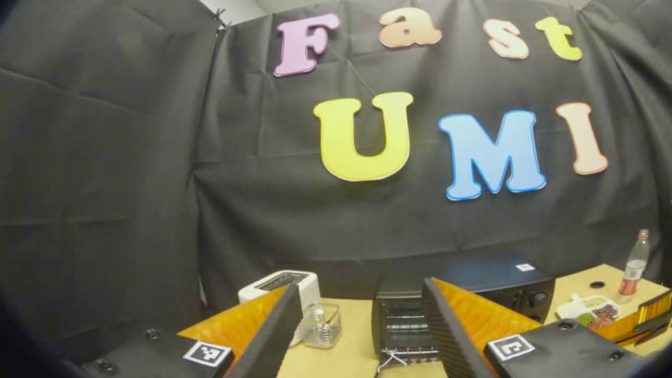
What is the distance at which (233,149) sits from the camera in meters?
1.02

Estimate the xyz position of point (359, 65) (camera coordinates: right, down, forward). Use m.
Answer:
(0.090, -0.559, 0.951)

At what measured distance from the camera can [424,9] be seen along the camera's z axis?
0.92m

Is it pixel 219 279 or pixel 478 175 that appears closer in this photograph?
pixel 478 175

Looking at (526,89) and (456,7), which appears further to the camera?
(456,7)

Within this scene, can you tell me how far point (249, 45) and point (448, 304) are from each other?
1.41m

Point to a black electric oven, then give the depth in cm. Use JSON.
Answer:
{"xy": [492, 279], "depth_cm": 42.5}

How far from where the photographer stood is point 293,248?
3.027 ft

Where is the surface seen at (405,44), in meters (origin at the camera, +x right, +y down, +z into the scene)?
(0.281, -0.675, 0.914)

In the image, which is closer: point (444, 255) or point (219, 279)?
point (444, 255)

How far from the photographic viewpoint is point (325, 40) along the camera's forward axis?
102.0 cm

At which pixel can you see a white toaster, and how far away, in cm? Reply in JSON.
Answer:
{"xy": [309, 288], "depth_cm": 65.9}

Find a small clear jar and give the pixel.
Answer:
(321,325)

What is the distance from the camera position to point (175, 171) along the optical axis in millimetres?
889

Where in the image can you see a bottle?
(634,262)

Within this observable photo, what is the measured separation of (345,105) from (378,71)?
21.4 cm

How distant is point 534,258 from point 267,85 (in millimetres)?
1294

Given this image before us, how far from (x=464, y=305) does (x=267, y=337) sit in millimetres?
92

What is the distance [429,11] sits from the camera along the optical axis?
0.91 meters

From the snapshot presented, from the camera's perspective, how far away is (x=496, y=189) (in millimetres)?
758

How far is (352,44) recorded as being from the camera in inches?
38.65
